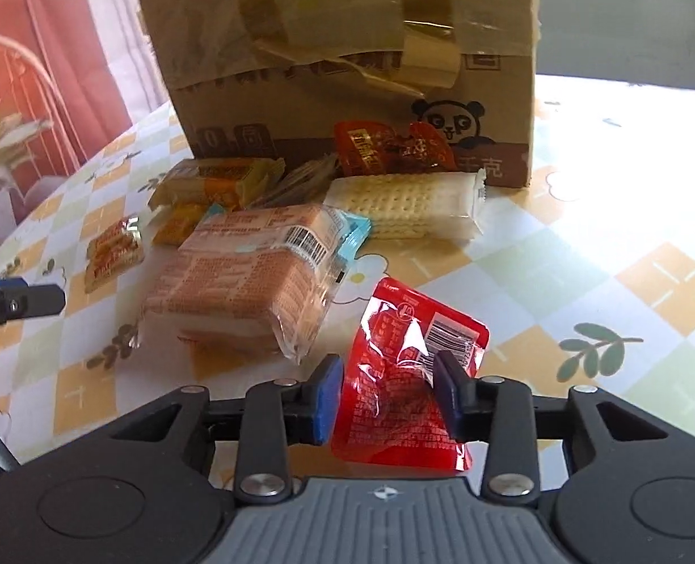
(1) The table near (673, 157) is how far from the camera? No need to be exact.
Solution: Roughly 26 centimetres
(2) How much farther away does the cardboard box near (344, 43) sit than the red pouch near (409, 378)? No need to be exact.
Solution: Roughly 10 centimetres
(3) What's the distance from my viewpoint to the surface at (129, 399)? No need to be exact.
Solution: Roughly 21 centimetres
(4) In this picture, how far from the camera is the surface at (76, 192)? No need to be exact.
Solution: Roughly 45 centimetres
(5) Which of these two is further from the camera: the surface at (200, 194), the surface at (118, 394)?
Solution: The surface at (200, 194)
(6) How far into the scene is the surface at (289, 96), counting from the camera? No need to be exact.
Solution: Roughly 28 centimetres
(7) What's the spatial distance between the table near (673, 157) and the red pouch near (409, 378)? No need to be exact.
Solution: Roughly 31 centimetres
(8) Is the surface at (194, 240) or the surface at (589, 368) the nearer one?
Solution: The surface at (589, 368)
